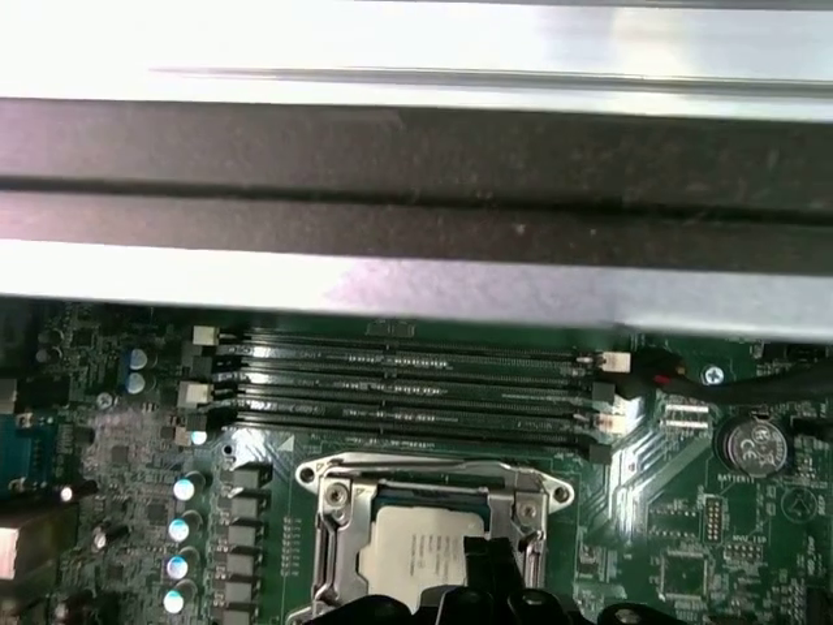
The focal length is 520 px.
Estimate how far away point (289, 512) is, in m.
0.19
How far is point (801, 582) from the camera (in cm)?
18.4
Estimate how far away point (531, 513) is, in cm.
18.6
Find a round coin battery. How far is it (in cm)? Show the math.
Location: (755, 444)
Edges: (742, 470), (763, 417)
Size in the image = √((763 − 742)² + (470 − 417)²) = 57 px
True size ≈ 2.1 cm
Distance = focal length × true size / size in the image = 520 × 2.1 / 57 = 19.2 cm
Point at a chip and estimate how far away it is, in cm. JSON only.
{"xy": [415, 554], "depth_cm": 18.5}
